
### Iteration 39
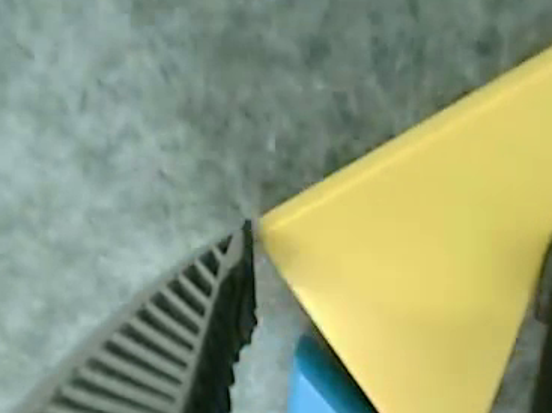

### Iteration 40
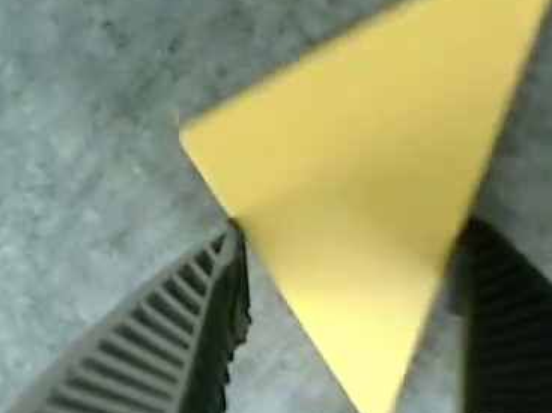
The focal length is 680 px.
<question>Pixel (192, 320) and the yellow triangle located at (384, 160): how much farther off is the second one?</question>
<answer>0.020 m</answer>
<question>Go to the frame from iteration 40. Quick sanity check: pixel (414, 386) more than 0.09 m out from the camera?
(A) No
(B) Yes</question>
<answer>(B) Yes</answer>
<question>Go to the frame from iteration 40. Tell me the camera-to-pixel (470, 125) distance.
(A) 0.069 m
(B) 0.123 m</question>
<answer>(B) 0.123 m</answer>
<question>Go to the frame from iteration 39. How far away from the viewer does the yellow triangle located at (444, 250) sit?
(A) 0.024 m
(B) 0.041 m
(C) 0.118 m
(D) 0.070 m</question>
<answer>(C) 0.118 m</answer>
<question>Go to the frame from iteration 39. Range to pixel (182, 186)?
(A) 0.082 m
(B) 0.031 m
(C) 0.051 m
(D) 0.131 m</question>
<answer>(D) 0.131 m</answer>
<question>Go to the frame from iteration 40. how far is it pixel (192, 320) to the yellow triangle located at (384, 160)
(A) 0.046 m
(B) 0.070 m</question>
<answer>(A) 0.046 m</answer>
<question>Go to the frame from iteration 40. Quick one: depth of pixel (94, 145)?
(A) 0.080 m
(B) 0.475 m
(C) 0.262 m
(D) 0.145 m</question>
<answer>(D) 0.145 m</answer>
